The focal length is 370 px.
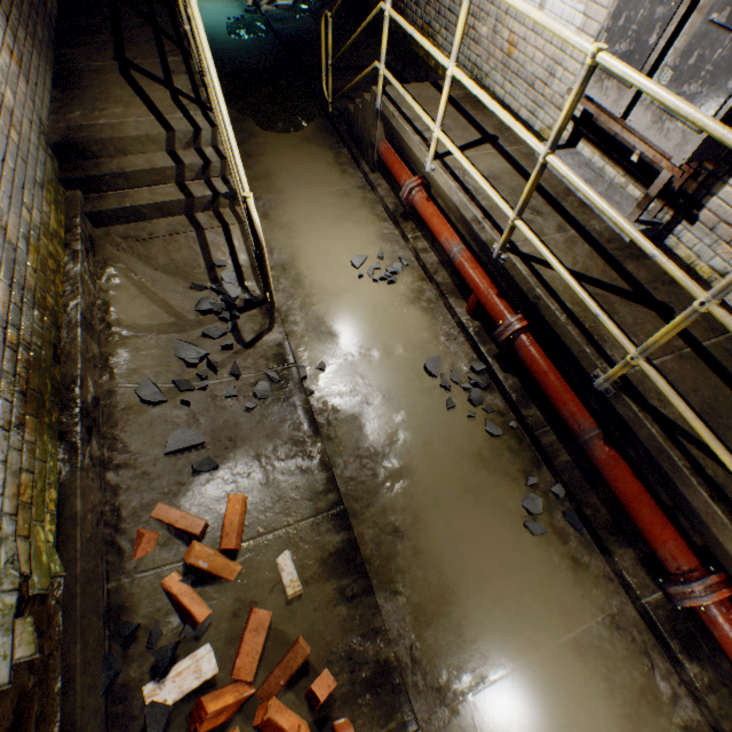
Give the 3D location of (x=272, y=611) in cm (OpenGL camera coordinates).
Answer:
(-56, -147, -219)

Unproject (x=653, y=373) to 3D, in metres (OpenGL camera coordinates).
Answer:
(1.57, -0.04, -2.00)

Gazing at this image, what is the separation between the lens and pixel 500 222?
3045mm

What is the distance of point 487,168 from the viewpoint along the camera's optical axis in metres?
3.46

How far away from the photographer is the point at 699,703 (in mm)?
2238

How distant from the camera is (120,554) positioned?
6.66ft

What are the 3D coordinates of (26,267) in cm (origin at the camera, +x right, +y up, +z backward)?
(-210, 61, -227)

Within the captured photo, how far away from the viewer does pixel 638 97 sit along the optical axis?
2.74m

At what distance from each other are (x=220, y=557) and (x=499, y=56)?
5532 mm

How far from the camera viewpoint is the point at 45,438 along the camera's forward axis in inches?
78.0

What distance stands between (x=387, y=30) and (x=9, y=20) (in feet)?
10.6

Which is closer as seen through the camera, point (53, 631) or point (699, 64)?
point (53, 631)

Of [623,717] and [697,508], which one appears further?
[623,717]

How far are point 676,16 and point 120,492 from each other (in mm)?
4597

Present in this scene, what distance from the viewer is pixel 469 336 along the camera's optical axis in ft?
11.6

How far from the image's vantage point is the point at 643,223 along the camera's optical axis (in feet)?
9.83

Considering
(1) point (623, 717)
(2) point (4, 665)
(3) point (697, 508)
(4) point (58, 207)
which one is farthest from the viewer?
(4) point (58, 207)

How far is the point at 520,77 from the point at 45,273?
4.78m

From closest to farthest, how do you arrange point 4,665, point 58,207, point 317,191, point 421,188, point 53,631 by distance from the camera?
point 4,665, point 53,631, point 58,207, point 421,188, point 317,191

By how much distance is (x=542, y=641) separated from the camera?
7.79 ft

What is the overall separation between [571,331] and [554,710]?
7.67 ft

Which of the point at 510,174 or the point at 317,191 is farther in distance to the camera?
the point at 317,191

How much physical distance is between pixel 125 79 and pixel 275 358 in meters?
3.43
